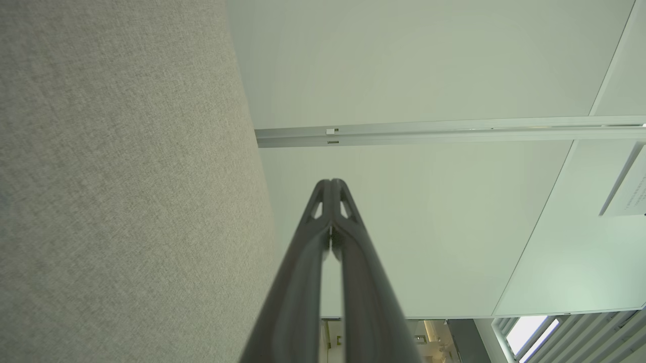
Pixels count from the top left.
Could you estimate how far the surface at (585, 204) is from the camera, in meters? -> About 0.831 meters
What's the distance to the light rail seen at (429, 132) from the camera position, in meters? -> About 0.723 meters
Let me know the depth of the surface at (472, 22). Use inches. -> About 22.5 inches
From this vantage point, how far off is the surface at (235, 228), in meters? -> About 0.311 meters
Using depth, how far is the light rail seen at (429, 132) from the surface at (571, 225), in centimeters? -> About 70.3 centimeters
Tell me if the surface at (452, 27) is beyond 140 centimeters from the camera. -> No
